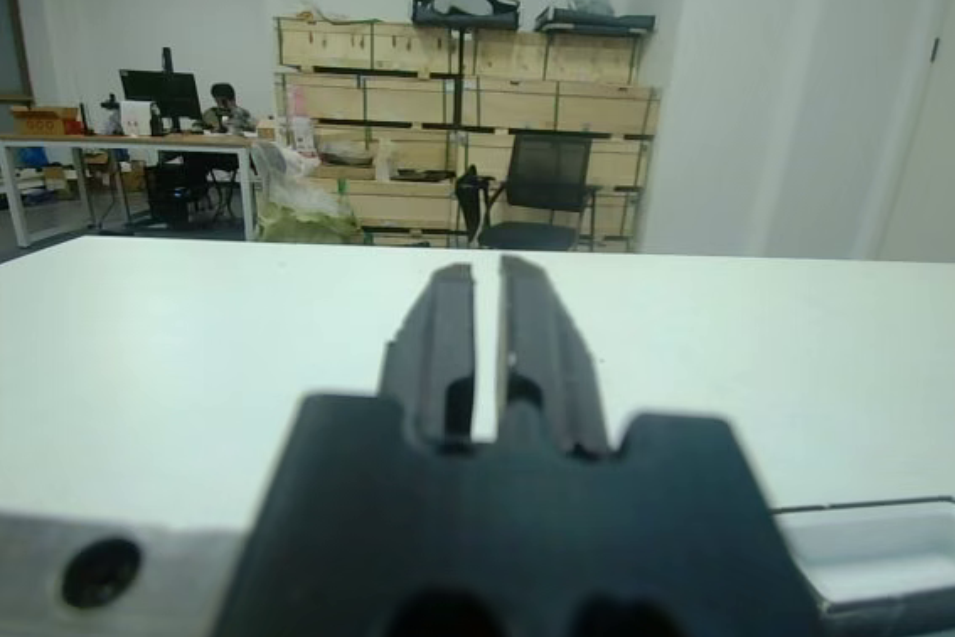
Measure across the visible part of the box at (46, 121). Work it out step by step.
Real size ≈ 34.7 cm
Endpoints: (16, 121), (80, 121)
Size in the image = 80 - 16 = 64 px
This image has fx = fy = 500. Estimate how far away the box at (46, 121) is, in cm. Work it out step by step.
Distance = focal length * real size / size in the image = 500 * 34.7 / 64 = 271.1 cm
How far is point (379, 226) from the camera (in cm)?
251.8
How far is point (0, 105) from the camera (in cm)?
365.8
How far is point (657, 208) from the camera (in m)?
2.427
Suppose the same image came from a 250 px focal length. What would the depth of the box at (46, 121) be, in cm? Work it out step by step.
Distance = focal length * real size / size in the image = 250 * 34.7 / 64 = 135.5 cm
